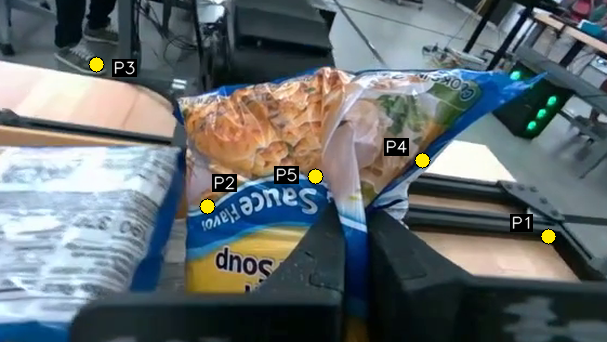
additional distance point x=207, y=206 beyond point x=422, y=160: 2.5 centimeters.
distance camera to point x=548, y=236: 41.0 centimeters.
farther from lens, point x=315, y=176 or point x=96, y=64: Point x=96, y=64.
